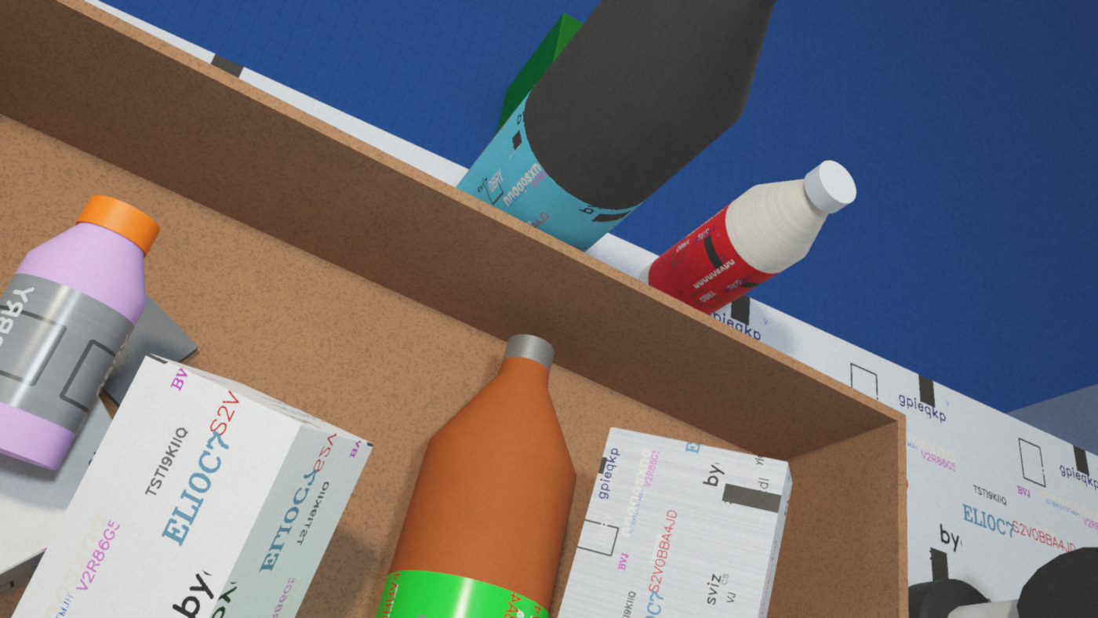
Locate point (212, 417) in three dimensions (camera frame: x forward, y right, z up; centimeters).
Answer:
(33.1, -12.9, -4.2)

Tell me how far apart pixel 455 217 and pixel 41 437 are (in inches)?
8.98

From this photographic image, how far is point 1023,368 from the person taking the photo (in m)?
2.50

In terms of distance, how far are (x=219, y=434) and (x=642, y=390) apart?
0.33 meters

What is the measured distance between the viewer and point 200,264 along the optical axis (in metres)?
0.51

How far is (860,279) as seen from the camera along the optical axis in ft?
7.55

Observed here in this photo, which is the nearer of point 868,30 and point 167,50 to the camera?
point 167,50

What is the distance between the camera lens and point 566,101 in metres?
0.42

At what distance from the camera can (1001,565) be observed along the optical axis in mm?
740

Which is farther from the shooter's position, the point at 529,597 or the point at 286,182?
the point at 286,182

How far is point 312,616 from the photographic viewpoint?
46.0 centimetres

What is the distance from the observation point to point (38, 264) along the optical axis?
0.34 metres

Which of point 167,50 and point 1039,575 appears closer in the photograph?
point 167,50

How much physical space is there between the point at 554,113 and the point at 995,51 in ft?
10.98

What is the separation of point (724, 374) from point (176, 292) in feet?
1.10

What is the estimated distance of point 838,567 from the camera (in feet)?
1.83

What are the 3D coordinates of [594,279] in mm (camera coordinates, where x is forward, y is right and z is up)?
(500, 27, 17)
